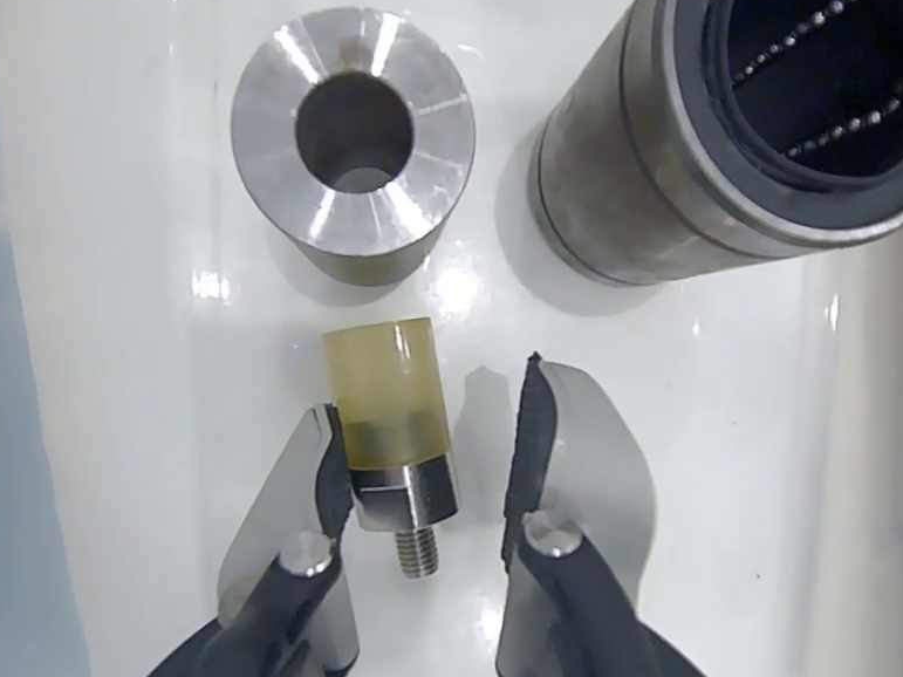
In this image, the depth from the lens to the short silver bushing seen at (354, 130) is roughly 9.5 cm.
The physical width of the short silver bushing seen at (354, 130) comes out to 3.7 cm.
